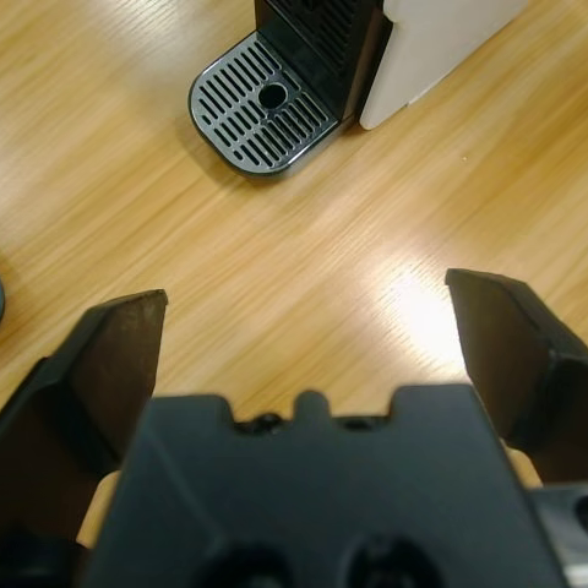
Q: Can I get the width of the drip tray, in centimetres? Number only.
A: 8.6
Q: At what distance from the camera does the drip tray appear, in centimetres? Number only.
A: 24.1
